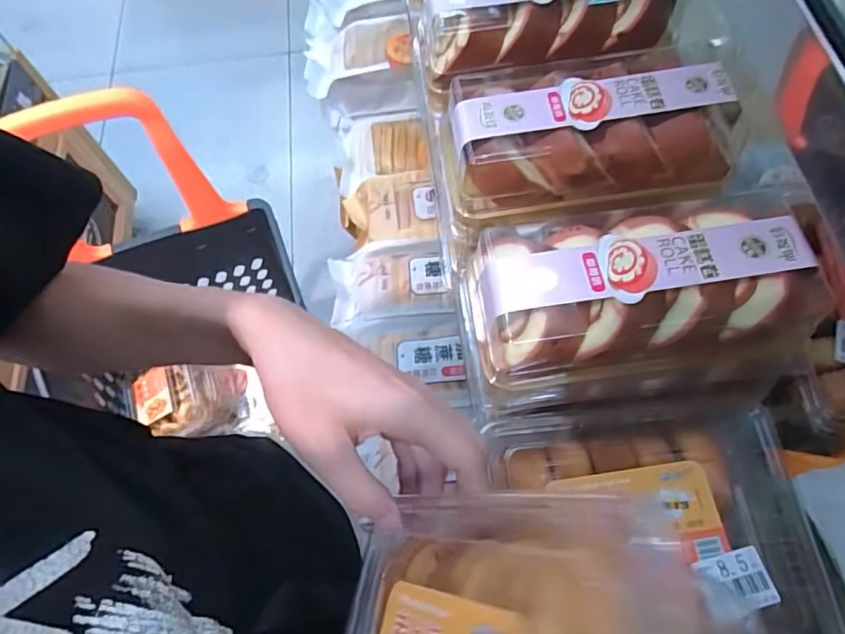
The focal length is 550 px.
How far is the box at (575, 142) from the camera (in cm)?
38.4
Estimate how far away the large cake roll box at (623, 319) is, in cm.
34.2
